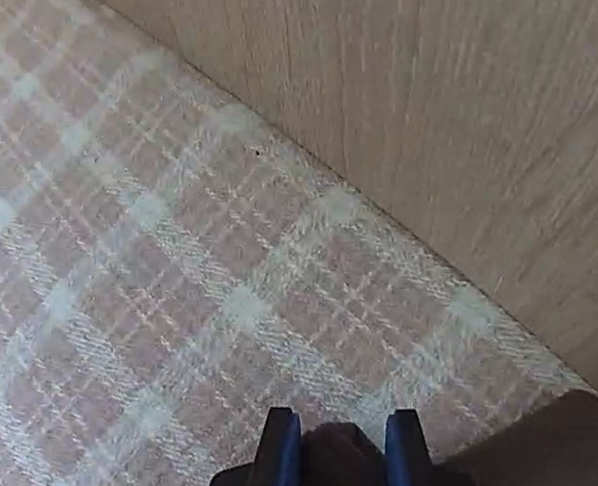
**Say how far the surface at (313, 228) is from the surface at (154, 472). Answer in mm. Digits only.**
84

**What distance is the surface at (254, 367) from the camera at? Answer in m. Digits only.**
0.151

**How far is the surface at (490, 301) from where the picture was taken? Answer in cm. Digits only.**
15.0

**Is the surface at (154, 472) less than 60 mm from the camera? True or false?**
false

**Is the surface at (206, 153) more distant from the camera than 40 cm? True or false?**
false

